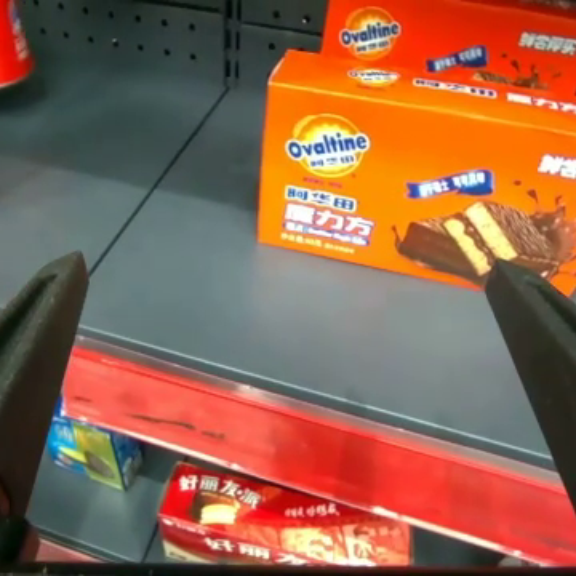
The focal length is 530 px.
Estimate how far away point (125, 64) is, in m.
0.47
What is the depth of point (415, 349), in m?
0.27
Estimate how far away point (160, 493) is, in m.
0.61
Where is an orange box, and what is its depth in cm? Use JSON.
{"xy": [466, 168], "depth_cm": 24.4}
